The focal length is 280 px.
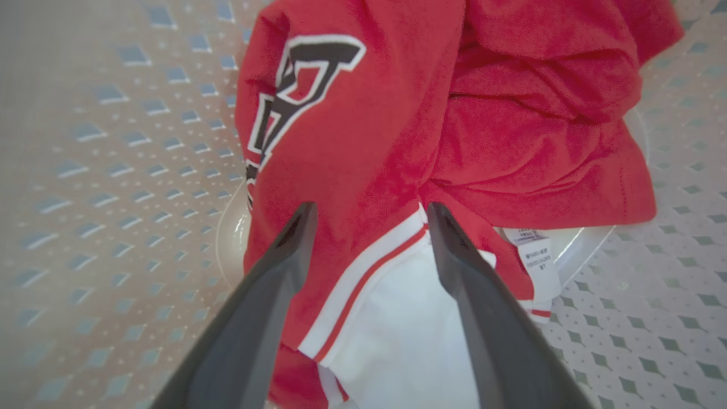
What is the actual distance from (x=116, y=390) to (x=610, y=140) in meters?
0.240

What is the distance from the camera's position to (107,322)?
101 mm

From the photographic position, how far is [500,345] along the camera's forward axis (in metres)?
0.062

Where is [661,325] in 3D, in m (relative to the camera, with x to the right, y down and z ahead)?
(0.126, 0.055, 0.109)

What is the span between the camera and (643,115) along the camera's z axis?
0.130m

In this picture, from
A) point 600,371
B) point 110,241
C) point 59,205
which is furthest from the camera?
point 600,371

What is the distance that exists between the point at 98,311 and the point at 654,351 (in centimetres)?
21.9

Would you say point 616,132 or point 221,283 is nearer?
point 616,132

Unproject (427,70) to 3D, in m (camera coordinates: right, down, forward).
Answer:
(0.024, -0.046, 0.101)

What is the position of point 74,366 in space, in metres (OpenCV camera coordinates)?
(-0.098, 0.058, 0.087)

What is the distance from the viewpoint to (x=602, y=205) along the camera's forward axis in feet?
0.443

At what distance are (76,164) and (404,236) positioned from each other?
11.4 cm

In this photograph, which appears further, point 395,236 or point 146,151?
point 395,236

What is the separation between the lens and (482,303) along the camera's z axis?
0.070m

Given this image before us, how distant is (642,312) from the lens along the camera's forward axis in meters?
0.118

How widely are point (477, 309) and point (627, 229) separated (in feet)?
0.443

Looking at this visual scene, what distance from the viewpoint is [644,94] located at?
4.98 inches

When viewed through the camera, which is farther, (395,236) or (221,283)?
(221,283)

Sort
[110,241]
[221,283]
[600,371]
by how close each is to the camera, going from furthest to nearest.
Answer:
[221,283]
[600,371]
[110,241]

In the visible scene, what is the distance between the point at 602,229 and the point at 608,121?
0.203 ft

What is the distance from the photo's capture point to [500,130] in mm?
133

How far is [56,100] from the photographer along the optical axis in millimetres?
61

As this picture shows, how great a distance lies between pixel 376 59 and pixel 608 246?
158mm
